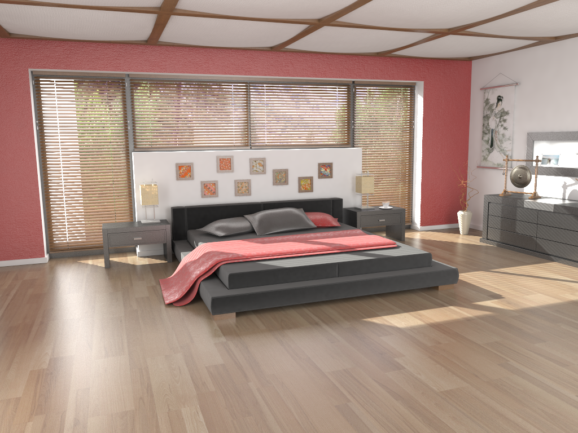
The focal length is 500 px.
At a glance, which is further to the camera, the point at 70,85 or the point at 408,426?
the point at 70,85

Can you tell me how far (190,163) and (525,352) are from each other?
4.09 m

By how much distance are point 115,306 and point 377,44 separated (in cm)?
376

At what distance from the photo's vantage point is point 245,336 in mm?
3399

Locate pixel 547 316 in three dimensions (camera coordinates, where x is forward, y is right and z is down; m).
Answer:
(3.70, 1.91, 0.74)

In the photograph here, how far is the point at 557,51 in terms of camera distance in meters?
5.79

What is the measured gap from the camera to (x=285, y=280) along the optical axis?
13.1 feet

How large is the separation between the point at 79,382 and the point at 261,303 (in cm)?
141

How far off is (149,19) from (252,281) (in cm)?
246

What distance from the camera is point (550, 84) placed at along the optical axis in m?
5.92

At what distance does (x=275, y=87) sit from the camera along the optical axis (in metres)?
6.39

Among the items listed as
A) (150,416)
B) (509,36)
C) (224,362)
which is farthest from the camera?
(509,36)

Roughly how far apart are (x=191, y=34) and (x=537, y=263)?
4.23 metres

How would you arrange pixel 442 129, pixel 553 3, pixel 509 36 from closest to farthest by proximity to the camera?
pixel 553 3 → pixel 509 36 → pixel 442 129

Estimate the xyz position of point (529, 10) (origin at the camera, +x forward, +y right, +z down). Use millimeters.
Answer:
(4207, 2023, -1734)

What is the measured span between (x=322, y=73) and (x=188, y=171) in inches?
84.0

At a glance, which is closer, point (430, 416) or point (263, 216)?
point (430, 416)

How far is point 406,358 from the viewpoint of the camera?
9.92ft

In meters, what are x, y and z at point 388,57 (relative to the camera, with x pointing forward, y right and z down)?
(6.68, 1.32, -2.12)

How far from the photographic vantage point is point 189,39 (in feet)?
16.7

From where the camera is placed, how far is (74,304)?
162 inches

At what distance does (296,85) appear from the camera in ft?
21.5

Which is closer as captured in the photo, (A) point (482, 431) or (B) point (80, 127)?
(A) point (482, 431)
